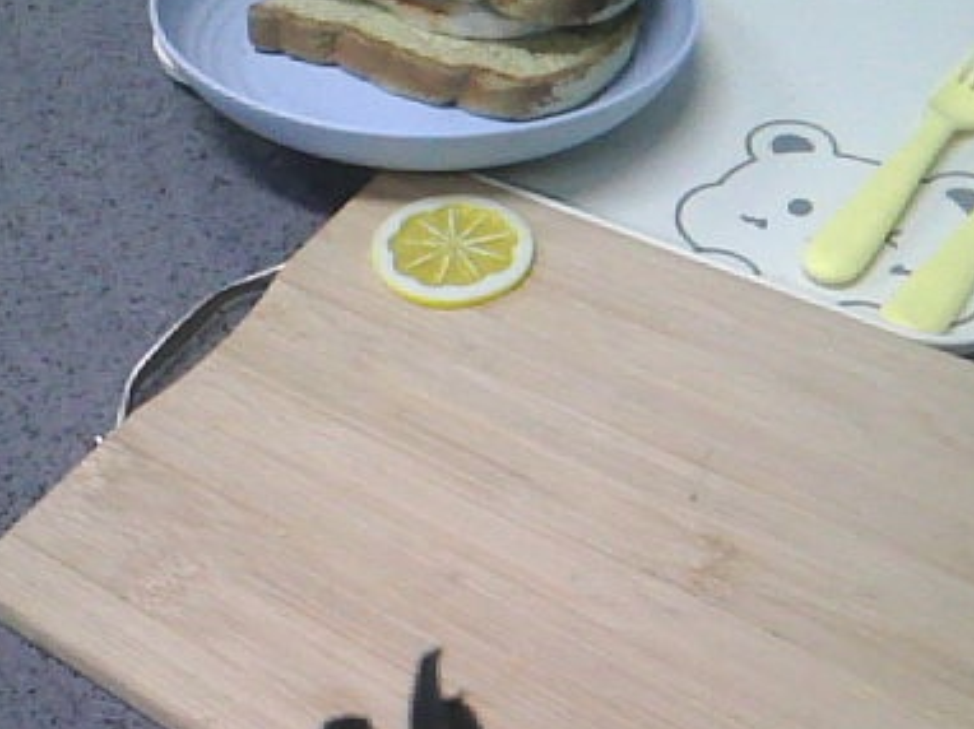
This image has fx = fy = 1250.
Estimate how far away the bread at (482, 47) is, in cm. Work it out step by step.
Real span ≈ 15.4 cm
Edges: (253, 5), (616, 72)
Span in pixels = √((616 − 253)² + (72 − 5)²) = 369 px
Depth = focal length × real span ÷ span in pixels = 1250 × 15.4 ÷ 369 = 52.2 cm
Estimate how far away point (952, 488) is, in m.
0.38
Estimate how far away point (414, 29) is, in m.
0.51
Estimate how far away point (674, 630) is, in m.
0.35
